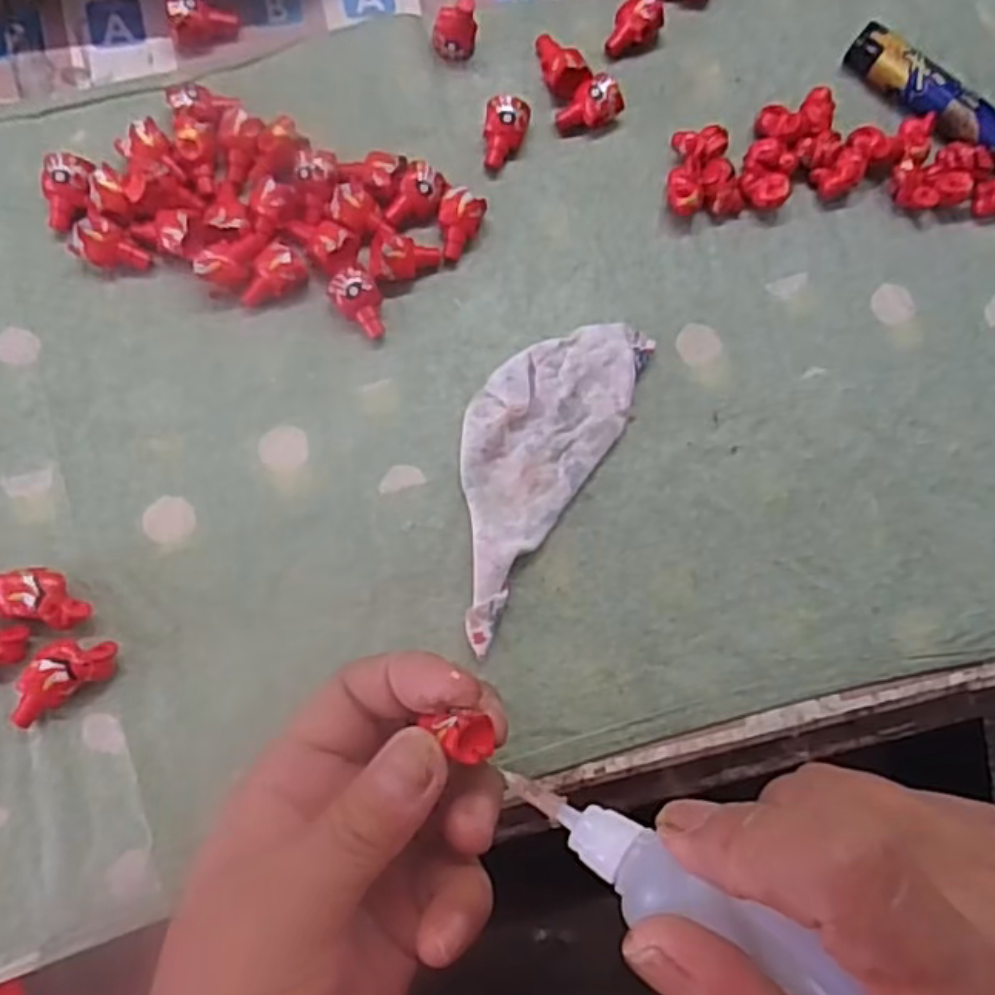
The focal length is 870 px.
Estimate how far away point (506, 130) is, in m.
0.33
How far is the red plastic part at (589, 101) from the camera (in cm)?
33.7
